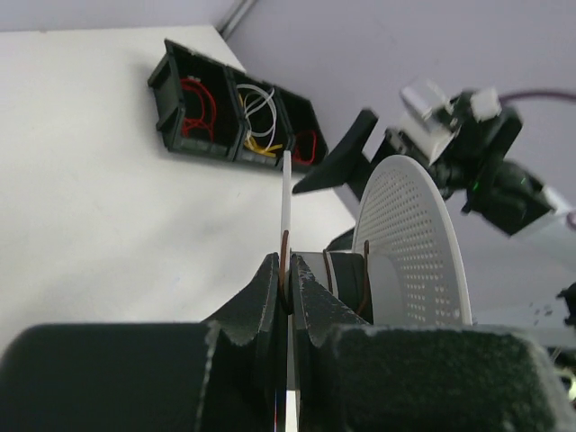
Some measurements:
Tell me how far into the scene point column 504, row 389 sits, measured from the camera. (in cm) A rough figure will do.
3 cm

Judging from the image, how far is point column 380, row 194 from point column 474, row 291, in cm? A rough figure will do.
76 cm

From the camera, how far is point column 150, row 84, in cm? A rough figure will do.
58 cm

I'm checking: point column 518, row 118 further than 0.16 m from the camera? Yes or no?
yes

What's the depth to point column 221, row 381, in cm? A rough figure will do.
4 cm

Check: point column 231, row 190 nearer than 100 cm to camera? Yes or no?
yes

